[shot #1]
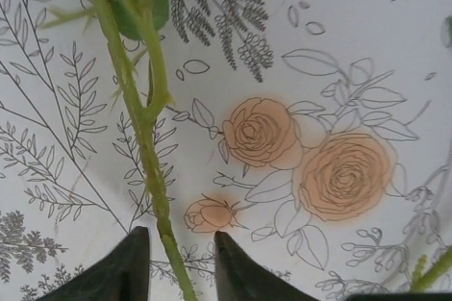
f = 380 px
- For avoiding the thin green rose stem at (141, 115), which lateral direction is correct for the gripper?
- Right
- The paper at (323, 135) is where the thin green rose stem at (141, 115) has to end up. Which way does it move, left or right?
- Right
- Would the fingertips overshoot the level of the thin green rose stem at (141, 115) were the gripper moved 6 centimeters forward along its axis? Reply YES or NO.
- YES
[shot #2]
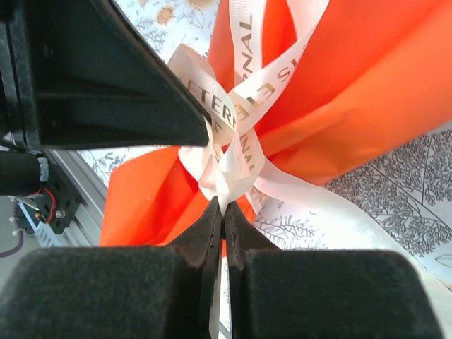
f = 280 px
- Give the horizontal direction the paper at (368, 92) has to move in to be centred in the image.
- Left
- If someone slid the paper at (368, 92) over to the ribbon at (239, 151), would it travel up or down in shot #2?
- Down
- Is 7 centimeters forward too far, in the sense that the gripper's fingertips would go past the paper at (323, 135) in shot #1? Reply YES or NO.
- YES
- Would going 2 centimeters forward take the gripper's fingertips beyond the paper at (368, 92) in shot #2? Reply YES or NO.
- NO
